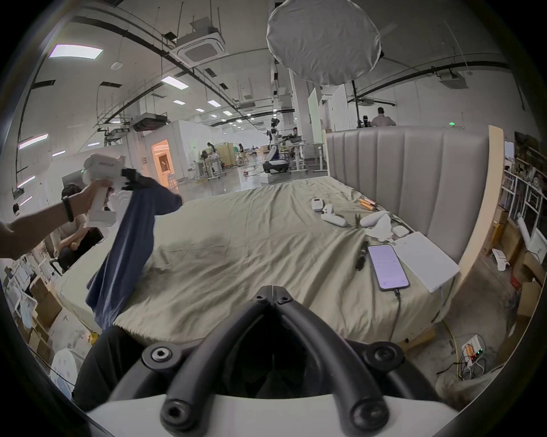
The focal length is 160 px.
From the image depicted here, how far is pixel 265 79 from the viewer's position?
220.30 inches

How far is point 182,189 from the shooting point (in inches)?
201.45

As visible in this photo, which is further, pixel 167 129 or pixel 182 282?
pixel 167 129

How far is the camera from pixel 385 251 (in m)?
0.386

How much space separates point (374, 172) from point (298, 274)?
0.575 metres

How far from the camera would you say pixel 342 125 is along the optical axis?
2.504 m

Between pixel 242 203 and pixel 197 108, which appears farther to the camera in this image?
pixel 197 108

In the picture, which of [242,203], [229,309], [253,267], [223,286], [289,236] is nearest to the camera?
[229,309]

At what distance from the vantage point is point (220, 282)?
40.0 centimetres

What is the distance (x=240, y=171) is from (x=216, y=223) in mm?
5392

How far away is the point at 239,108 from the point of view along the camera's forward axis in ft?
20.857

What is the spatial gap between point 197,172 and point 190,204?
234.34 inches

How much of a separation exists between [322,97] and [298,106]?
70.79 inches

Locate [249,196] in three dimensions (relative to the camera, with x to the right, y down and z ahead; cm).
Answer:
(-15.7, -15.0, 105.9)

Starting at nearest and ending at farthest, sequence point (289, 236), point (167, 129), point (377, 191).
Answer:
point (289, 236), point (377, 191), point (167, 129)

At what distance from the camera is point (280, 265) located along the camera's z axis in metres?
0.434

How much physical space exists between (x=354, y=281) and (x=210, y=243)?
506 millimetres

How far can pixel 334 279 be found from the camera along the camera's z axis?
0.352 metres

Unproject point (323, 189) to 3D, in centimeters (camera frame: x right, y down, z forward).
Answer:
(30.4, -17.8, 95.2)

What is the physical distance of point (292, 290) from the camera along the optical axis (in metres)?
0.347

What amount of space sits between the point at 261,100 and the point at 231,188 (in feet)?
17.836

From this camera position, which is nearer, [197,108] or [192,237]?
[192,237]

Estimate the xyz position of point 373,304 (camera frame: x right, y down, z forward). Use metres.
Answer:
(0.208, 0.179, 0.265)
